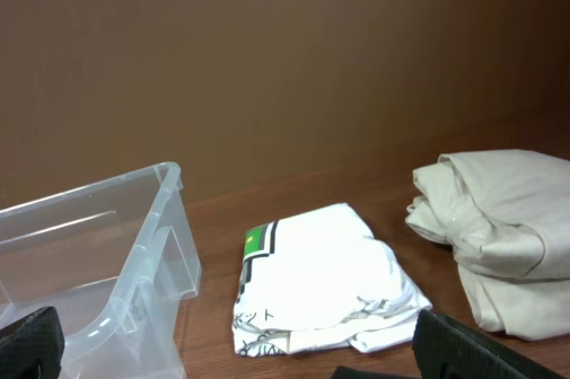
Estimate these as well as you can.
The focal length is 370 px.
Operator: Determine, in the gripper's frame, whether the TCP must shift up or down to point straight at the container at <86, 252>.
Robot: down
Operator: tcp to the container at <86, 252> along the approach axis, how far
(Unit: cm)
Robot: 32.3 cm
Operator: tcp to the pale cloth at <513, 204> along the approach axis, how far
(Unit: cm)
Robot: 20.1 cm
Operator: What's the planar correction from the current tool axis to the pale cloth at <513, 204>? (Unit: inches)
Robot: 8.7 in right, then 2.5 in down
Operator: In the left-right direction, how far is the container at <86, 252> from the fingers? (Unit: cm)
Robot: 21.0 cm left
